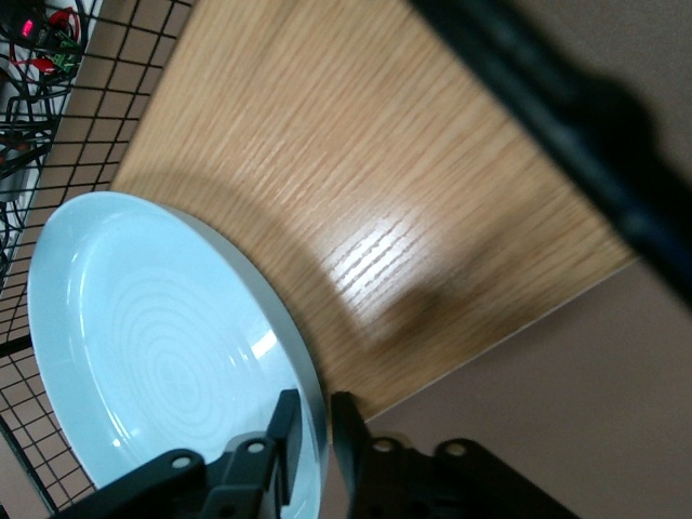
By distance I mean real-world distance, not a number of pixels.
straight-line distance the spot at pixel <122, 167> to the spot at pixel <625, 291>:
28 cm
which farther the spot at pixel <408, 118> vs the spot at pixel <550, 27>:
the spot at pixel <550, 27>
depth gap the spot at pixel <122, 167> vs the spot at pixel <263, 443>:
7 cm
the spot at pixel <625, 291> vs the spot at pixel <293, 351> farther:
the spot at pixel <625, 291>
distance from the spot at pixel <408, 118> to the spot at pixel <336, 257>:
5 cm
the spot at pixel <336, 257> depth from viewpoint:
14 cm
